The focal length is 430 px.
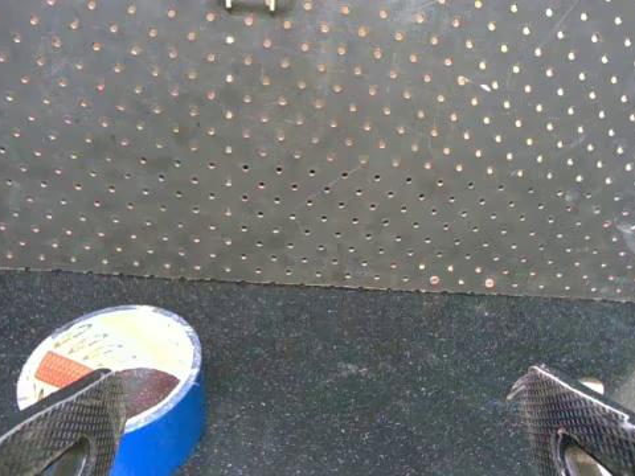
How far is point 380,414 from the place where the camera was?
0.270 m

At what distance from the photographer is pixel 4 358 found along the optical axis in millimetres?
283

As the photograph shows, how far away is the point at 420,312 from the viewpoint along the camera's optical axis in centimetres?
35.6

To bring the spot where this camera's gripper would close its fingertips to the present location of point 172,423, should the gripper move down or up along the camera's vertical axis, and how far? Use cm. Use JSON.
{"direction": "down", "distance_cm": 6.1}

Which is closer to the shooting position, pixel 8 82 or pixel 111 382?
pixel 111 382

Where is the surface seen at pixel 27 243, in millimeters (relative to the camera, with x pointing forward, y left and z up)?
(363, 242, -5)

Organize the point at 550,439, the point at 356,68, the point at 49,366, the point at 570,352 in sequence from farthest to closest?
the point at 570,352, the point at 356,68, the point at 49,366, the point at 550,439

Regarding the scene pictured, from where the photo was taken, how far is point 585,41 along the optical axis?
0.926 feet

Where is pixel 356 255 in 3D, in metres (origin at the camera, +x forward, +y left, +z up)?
(0.362, -0.033, -0.015)

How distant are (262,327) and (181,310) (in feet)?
0.216

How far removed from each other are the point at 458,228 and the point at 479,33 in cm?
14.3

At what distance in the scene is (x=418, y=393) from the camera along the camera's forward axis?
0.939 feet

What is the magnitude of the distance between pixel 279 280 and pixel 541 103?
243 mm

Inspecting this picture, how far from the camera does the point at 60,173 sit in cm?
33.4

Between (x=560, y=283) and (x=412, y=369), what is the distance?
6.68 inches

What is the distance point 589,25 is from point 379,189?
173mm

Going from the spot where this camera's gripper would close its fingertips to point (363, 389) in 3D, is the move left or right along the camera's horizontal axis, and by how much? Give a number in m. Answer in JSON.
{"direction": "right", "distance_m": 0.029}

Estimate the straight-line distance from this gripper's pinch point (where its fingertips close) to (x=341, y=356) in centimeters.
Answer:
21.8

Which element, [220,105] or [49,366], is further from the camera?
[220,105]

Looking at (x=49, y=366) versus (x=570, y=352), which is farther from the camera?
(x=570, y=352)

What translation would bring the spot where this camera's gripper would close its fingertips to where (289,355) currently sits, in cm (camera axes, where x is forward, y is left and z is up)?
(20.9, 2.2, -5.2)

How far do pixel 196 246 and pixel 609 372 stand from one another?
1.097 feet

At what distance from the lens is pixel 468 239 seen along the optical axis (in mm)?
354

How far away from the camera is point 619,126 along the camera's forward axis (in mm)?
308

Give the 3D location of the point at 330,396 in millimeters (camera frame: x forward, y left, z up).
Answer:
(280, -8, -103)

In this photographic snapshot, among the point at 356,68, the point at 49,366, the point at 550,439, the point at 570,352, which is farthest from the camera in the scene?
the point at 570,352

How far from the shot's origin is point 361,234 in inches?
13.87
